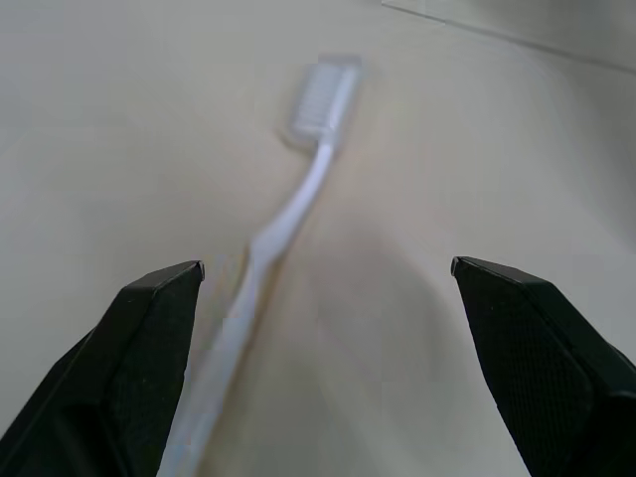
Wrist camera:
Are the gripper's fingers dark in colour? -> Yes, both of the gripper's fingers are black.
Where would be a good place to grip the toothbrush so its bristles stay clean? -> By the handle
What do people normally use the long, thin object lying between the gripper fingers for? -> Brushing teeth
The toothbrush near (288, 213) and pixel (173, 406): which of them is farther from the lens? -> the toothbrush near (288, 213)
